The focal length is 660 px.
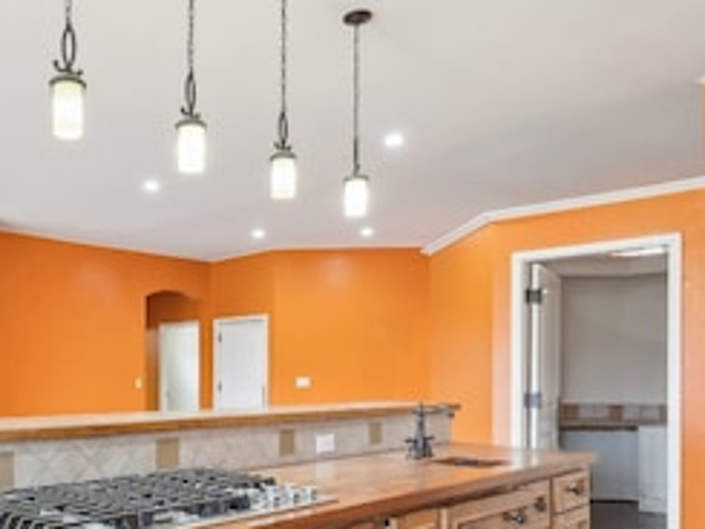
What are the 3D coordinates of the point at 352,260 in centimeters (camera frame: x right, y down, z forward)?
(-14, 1, 858)

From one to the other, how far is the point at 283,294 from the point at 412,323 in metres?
1.56

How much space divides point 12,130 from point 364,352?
5.27 metres

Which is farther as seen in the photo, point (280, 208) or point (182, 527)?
point (280, 208)

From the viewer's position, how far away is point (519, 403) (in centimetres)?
546

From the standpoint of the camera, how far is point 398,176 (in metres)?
5.76

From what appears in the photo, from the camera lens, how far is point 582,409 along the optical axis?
7.62 m

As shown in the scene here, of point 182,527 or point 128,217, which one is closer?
point 182,527

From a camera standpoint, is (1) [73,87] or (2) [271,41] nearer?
(1) [73,87]

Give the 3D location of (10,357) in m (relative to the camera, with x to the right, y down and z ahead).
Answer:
(-3.67, 0.96, 6.44)

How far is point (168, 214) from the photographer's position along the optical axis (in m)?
6.45

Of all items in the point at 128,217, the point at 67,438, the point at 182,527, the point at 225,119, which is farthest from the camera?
the point at 128,217

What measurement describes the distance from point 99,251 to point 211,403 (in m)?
2.61

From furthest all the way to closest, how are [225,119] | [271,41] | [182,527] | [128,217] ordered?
[128,217] > [225,119] > [271,41] > [182,527]

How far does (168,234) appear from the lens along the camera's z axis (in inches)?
288

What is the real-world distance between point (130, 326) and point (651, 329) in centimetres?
538

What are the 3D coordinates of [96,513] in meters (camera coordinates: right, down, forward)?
(-0.52, 0.51, 1.24)

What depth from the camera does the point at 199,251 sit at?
27.6 feet

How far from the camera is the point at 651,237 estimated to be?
4.97 m

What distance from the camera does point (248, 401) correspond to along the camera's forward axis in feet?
27.6

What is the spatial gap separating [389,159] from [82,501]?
4.23 m

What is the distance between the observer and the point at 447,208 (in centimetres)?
690

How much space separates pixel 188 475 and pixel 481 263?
191 inches
